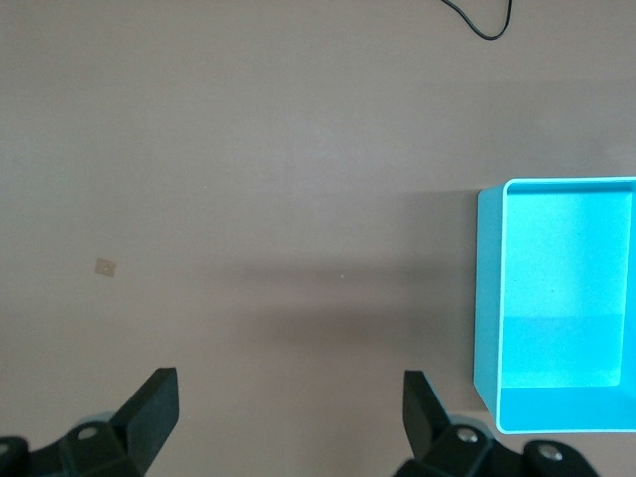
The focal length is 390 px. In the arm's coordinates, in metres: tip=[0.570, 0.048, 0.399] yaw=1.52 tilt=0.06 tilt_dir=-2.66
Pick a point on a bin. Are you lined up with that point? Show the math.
Bin: pixel (486, 297)
Going straight down, the gripper lands at: (318, 262)
Gap right in the picture ≈ 0.229 m
Gap up in the picture ≈ -0.046 m
Picture right, in the arm's axes = (cos(yaw), sin(yaw)) = (cos(1.52), sin(1.52)) = (0.051, 0.999)
Picture up, in the arm's axes = (-sin(yaw), cos(yaw)) = (-0.999, 0.051)
Move = gap right × picture right + gap up × picture up = 0.229 × (0.051, 0.999) + (-0.046) × (-0.999, 0.051) = (0.058, 0.226) m
New position = tip + move = (0.570, 0.048) + (0.058, 0.226) = (0.628, 0.274) m
Length of the move = √(0.058² + 0.226²) = 0.233 m
Lined up (within 0.02 m)? 0.233 ≥ 0.02, so no
